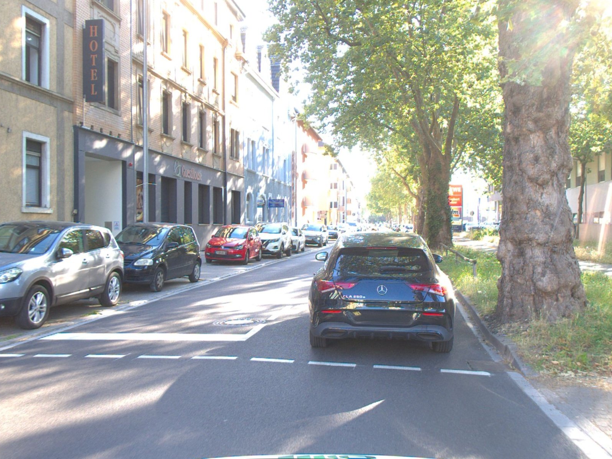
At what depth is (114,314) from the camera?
438 inches

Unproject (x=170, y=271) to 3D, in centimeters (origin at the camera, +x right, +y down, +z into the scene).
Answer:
(-334, 98, 1516)

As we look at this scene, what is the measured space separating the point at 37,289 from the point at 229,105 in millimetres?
28440

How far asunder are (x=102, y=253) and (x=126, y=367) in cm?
524

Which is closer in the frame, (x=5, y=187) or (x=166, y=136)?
(x=5, y=187)

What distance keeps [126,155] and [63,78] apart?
4442 millimetres

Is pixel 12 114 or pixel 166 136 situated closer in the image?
pixel 12 114

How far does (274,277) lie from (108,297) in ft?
21.6

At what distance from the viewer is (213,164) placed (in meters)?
34.0

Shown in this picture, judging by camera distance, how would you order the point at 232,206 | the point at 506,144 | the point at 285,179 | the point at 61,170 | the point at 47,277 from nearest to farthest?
the point at 506,144 < the point at 47,277 < the point at 61,170 < the point at 232,206 < the point at 285,179

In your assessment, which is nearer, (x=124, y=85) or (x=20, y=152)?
(x=20, y=152)

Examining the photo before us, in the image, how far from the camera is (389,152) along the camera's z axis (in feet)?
218

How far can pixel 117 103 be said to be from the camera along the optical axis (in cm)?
2220

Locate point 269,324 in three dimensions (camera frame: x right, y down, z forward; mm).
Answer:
(-575, 1405, 9593)

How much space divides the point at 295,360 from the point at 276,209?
44.9 m

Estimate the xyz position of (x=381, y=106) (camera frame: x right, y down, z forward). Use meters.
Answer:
(4.57, -7.08, 37.23)

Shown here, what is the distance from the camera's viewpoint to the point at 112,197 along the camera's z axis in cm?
2281

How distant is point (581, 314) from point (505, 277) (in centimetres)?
121

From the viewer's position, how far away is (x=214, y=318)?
10.3 meters

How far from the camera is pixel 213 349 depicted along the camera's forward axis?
25.5 feet

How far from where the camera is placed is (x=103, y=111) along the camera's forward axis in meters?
21.0

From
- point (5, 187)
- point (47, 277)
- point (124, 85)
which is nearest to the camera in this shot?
point (47, 277)

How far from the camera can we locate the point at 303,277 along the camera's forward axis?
59.2 ft
